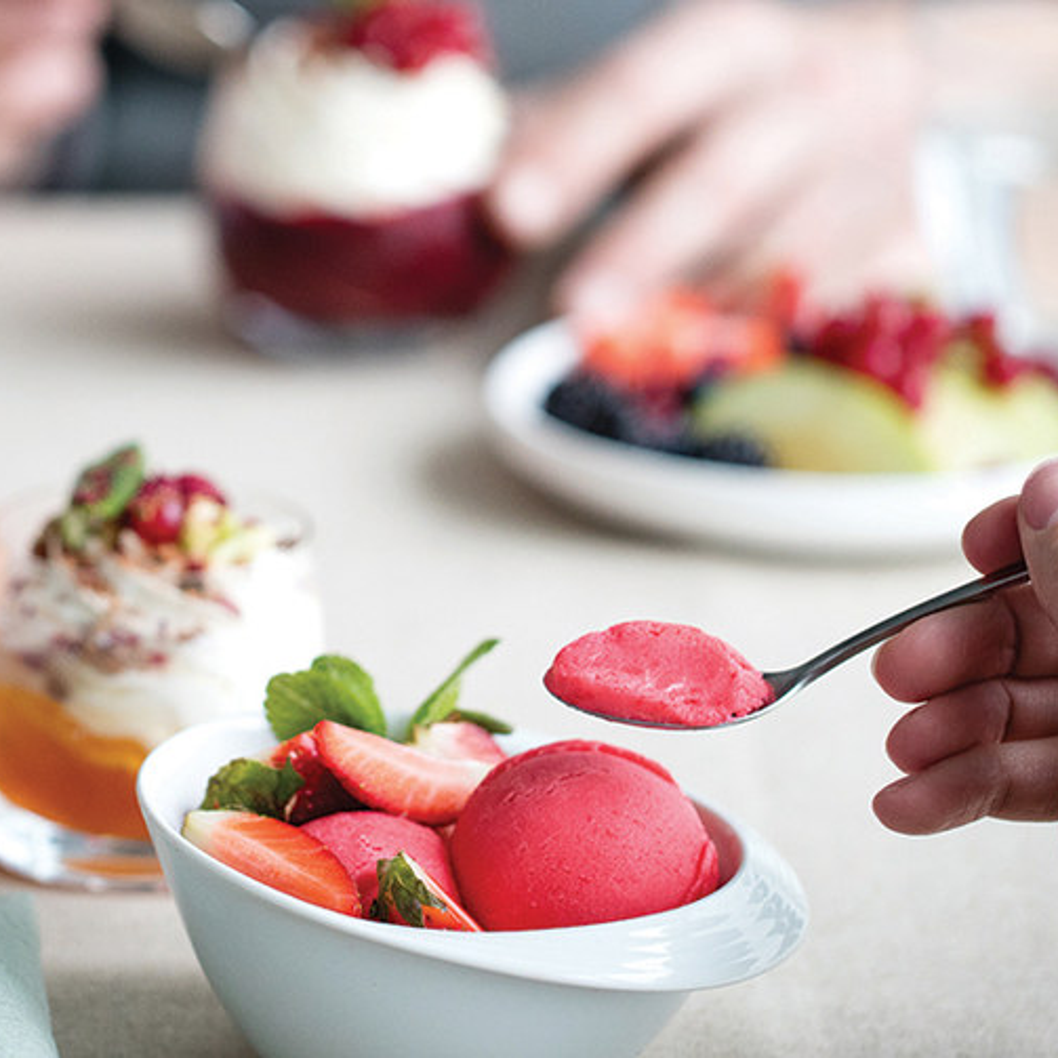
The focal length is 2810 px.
Q1. Order point (x=95, y=537) and the fruit platter by distance to the camera: which is closest?
A: the fruit platter
B: point (x=95, y=537)
A1. B

Q2. Order the white plate and the layered dessert in glass @ (x=120, y=655) by distance to the camera: which is closest?
A: the white plate
B: the layered dessert in glass
A2. B

Q3. Order point (x=364, y=127) and the metal spoon @ (x=958, y=598) by distance to the camera: which is closest?
A: point (x=364, y=127)
B: the metal spoon @ (x=958, y=598)
A3. B

Q4. Order point (x=894, y=442) and point (x=74, y=777) by distance to the camera: which is closest?
A: point (x=894, y=442)
B: point (x=74, y=777)
A4. B

Q5. Give the 3D distance separating the fruit platter @ (x=798, y=421) and the layered dessert in glass @ (x=120, y=655).
A: 33.5 cm
B: 149.6 cm
C: 70.8 cm
D: 15.9 cm
A5. A

Q6. Can you measure the metal spoon @ (x=958, y=598) to the white plate @ (x=762, y=489)?
A: 26.3 cm
B: 17.6 cm
A6. A

